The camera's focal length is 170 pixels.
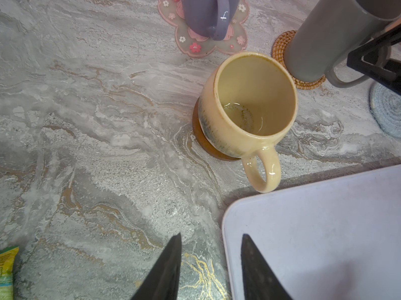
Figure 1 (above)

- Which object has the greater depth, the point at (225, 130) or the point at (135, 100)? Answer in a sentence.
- Of the point at (225, 130) and the point at (135, 100), the one sitting further away is the point at (135, 100).
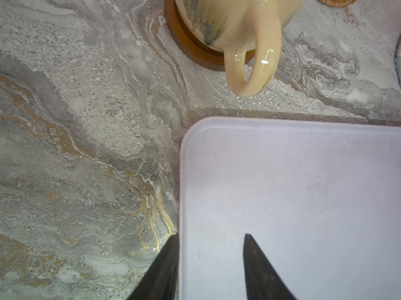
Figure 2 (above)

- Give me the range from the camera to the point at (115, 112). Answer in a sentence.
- Measured from the camera, the point at (115, 112) is 158 mm away.
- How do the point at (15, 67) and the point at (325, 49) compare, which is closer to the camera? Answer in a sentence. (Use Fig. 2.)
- In the comparison between the point at (15, 67) and the point at (325, 49), the closer to the camera is the point at (15, 67).
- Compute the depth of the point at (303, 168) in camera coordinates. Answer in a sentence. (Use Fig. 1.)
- The distance between the lens and the point at (303, 168) is 251 mm.
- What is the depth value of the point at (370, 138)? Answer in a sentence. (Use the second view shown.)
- In camera coordinates, the point at (370, 138) has a depth of 213 mm.
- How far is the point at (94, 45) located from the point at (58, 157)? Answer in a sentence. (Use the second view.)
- A straight line from the point at (94, 45) to the point at (58, 157) would be 96 mm long.
